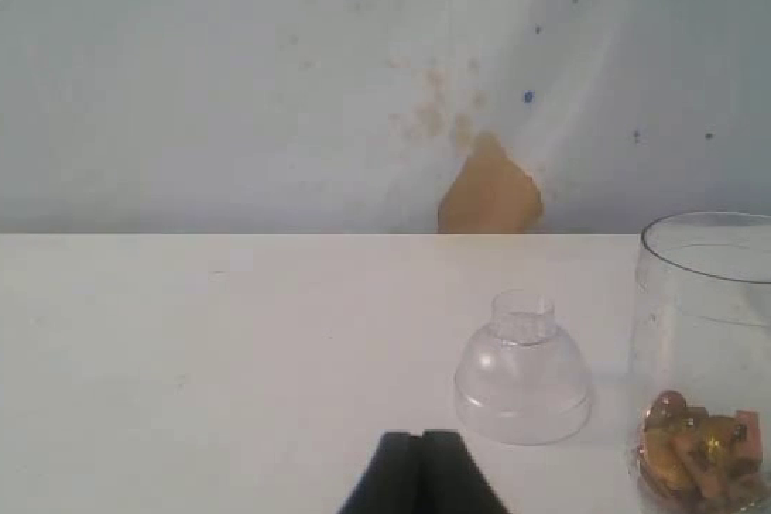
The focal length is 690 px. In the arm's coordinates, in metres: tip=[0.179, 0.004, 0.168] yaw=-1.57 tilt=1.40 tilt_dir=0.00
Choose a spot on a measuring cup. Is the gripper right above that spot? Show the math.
Measuring cup: pixel (734, 372)
Where the gripper would land: below the picture
Error right in the picture: about 0.113 m
Error up in the picture: about 0.113 m
Picture right, in the arm's axes = (cos(yaw), sin(yaw)) = (cos(-1.57), sin(-1.57)) = (0.001, -1.000)
Picture up, in the arm's axes = (-sin(yaw), cos(yaw)) = (1.000, 0.001)
Move = error right * picture right + error up * picture up = 0.113 * (0.001, -1.000) + 0.113 * (1.000, 0.001) = (0.113, -0.113) m
Target = tip + move = (0.179, 0.004) + (0.113, -0.113) = (0.292, -0.109) m
Distance to move = sqrt(0.113^2 + (-0.113)^2) = 0.160 m
Lined up (within 0.02 m)? 0.160 >= 0.02, so no
